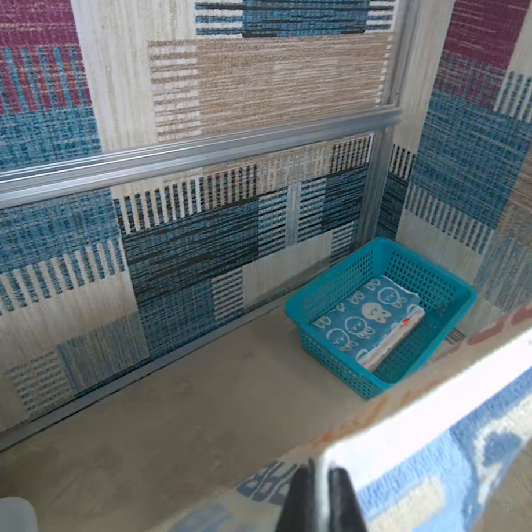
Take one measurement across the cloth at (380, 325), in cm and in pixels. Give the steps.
True span ≈ 14.9 cm
Endpoints: (349, 294), (398, 343)
Span in the image = √((398 − 349)² + (343 − 294)²) = 69 px
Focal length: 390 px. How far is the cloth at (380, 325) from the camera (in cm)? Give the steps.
Depth = focal length × true span / span in the image = 390 × 14.9 / 69 = 84.2 cm
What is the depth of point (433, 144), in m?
0.79
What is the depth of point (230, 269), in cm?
78.6
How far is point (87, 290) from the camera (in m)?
0.61
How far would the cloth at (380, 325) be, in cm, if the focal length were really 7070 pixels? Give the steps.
Depth = focal length × true span / span in the image = 7070 × 14.9 / 69 = 1526.7 cm
